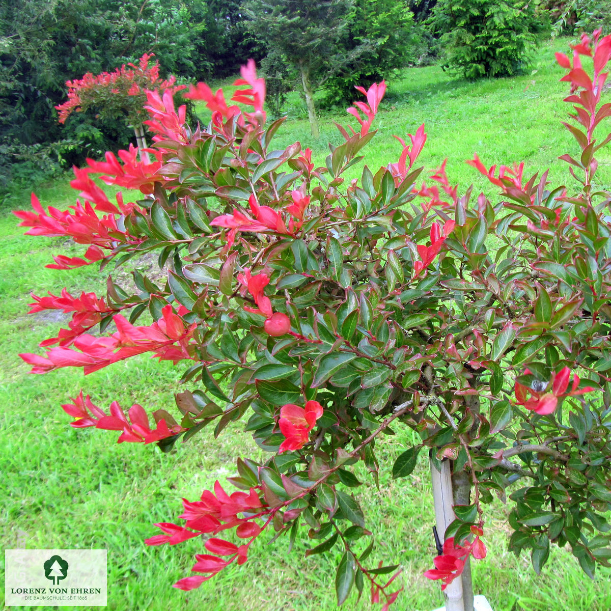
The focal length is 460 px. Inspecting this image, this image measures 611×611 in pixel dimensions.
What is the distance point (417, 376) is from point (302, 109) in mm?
10402

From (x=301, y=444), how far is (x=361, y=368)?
18 cm

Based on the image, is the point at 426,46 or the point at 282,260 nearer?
the point at 282,260

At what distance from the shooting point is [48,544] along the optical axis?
5.97 ft

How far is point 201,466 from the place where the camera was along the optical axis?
2195 millimetres

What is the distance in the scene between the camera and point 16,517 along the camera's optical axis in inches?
77.2

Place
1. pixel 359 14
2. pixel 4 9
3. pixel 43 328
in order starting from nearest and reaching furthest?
pixel 43 328 → pixel 4 9 → pixel 359 14

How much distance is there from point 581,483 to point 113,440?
2.11 meters

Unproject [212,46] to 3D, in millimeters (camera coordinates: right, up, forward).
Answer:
(-3157, 8814, 15656)

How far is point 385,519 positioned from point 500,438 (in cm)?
63

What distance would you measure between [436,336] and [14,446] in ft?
7.49

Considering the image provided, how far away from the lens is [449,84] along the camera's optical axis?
917 centimetres

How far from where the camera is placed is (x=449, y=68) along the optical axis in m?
9.71

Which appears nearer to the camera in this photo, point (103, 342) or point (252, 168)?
point (103, 342)

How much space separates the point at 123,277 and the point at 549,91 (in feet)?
21.2

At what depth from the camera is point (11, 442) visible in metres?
2.31

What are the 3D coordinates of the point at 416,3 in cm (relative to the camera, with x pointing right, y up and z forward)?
(278, 759, 1158)

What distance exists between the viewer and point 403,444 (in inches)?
84.5

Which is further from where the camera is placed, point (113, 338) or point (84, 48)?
point (84, 48)

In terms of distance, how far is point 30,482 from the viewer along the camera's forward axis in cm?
212

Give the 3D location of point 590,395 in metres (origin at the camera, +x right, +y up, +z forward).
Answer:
(0.86, -0.27, 1.39)

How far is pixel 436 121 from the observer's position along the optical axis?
6645mm

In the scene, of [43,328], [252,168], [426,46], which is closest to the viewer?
[252,168]
